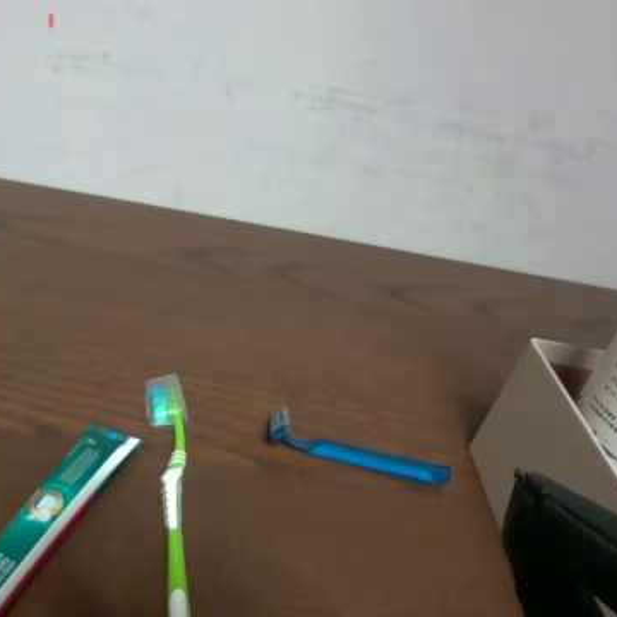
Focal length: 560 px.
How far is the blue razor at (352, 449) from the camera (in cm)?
33.0
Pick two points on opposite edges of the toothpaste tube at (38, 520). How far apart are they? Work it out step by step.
Physical size ≈ 2.3 cm
Edges: (22, 507), (61, 538)
Size in the image = √((61 − 22)² + (538 − 507)²) = 50 px
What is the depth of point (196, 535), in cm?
27.8
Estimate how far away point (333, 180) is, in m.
0.59
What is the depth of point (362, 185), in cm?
58.8
